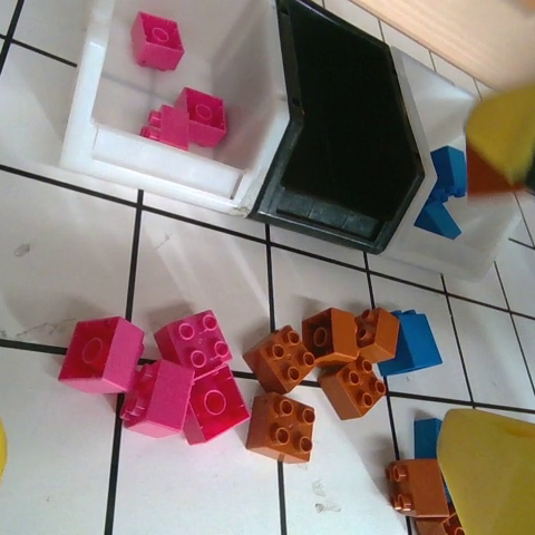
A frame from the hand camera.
From the camera's view, which of left or right makes the statement 'the magenta-pink lego at pixel (x=106, y=348) lies to the ___ of the magenta brick at pixel (x=192, y=342)' untrue?
a) right b) left
Answer: a
If the camera photo were rotated 180 degrees, which side of the orange brick at pixel (x=281, y=422) would the magenta-pink lego at pixel (x=106, y=348) appear on: right or left?
a) right b) left
Answer: a
An arrow drawn on the photo from the orange brick at pixel (x=281, y=422) to the magenta brick at pixel (x=192, y=342) points which way horizontally, left or right?
a) left b) right
Answer: a
